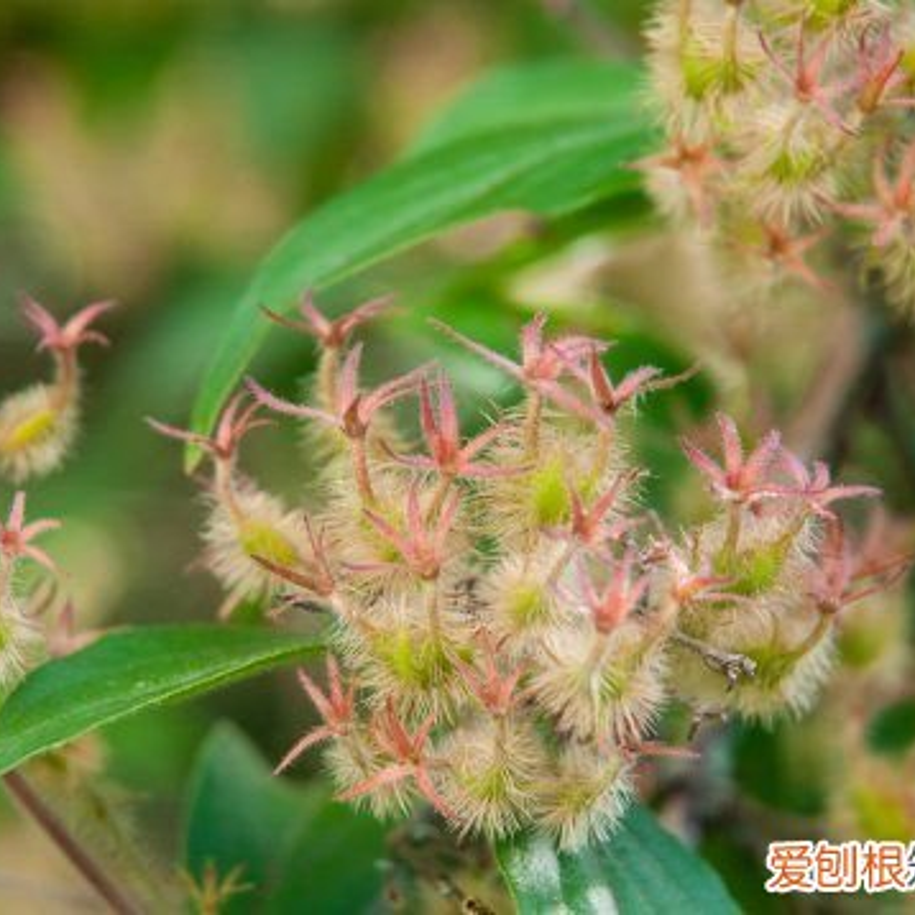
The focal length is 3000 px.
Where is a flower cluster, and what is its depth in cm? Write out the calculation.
Position in the image: (525, 578)
Edges: (208, 527), (831, 635)
Size in the image = √((831 - 208)² + (635 - 527)²) = 632 px
Real size ≈ 4.6 cm
Depth = focal length × real size / size in the image = 3000 × 4.6 / 632 = 21.8 cm
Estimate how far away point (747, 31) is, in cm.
23.7
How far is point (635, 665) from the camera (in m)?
0.22
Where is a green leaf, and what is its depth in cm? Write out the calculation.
Position in the image: (453, 192)
Edges: (198, 397), (637, 80)
Size in the image = √((637 - 198)² + (397 - 80)²) = 541 px
Real size ≈ 4.8 cm
Depth = focal length × real size / size in the image = 3000 × 4.8 / 541 = 26.6 cm
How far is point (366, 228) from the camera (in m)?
0.26
